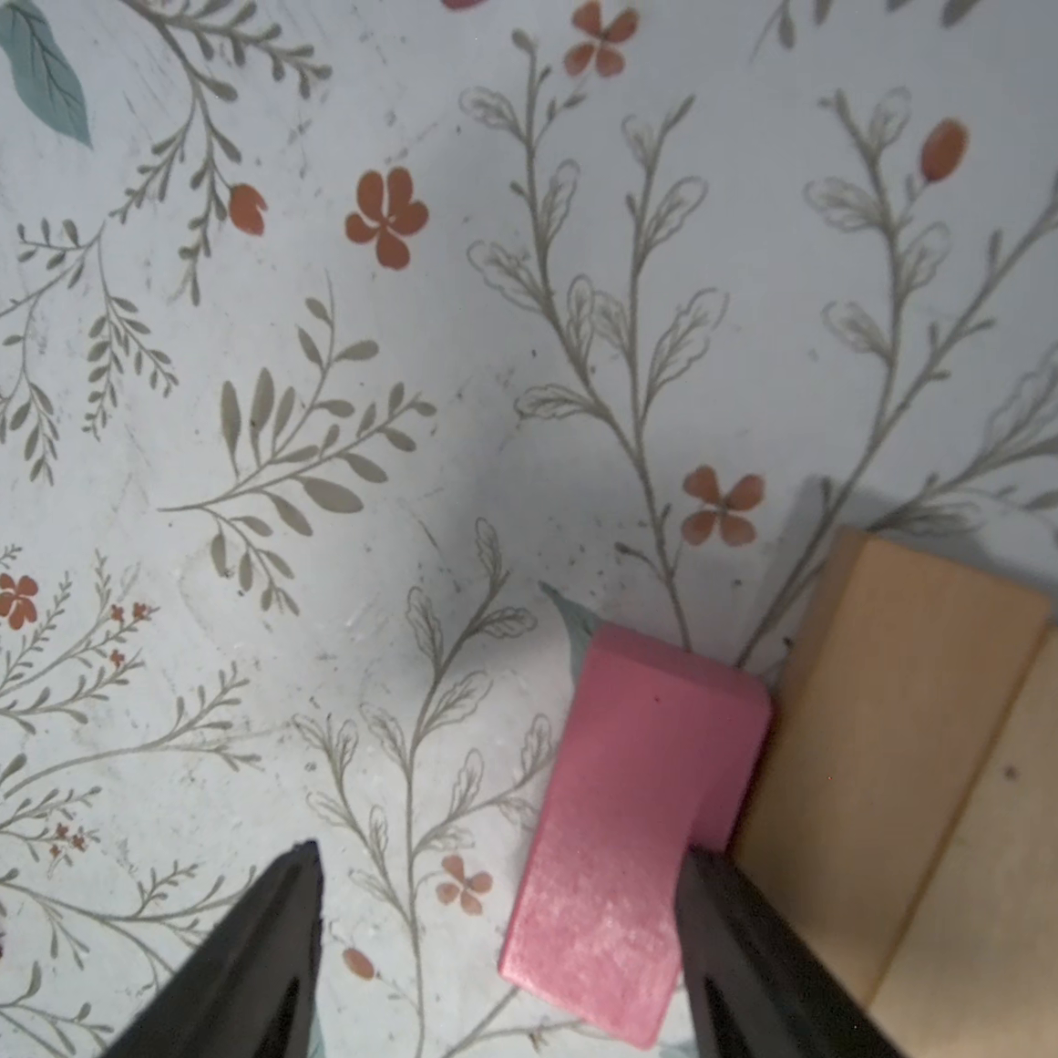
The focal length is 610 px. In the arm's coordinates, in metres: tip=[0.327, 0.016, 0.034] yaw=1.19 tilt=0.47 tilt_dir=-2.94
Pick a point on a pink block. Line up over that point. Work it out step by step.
Pink block: at (664, 731)
Where the gripper would land: (527, 853)
Gap right in the image ≈ 0.022 m
Gap up in the image ≈ 0.022 m
Image right, in the arm's axes = (cos(yaw), sin(yaw)) = (cos(1.19), sin(1.19)) = (0.372, 0.928)
Image up, in the arm's axes = (-sin(yaw), cos(yaw)) = (-0.928, 0.372)
Move = gap right * image right + gap up * image up = 0.022 * (0.372, 0.928) + 0.022 * (-0.928, 0.372) = (-0.012, 0.029) m
Target = tip + move = (0.327, 0.016) + (-0.012, 0.029) = (0.315, 0.045) m
Distance to move = sqrt((-0.012)^2 + 0.029^2) = 0.031 m
Lined up to begin with (within 0.02 m)? 0.031 >= 0.02, so no
